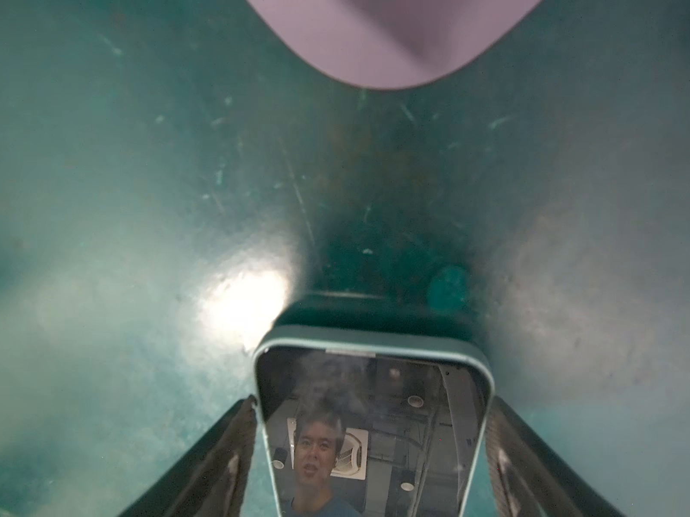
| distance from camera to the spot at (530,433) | 2.8 inches |
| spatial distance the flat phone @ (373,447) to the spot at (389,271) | 2.3 inches |
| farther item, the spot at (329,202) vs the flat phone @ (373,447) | the flat phone @ (373,447) |
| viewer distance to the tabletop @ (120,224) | 3.6 inches |
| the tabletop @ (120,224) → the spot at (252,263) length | 1.6 inches |
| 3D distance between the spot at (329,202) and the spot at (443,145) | 1.2 inches |
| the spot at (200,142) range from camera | 3.0 inches |
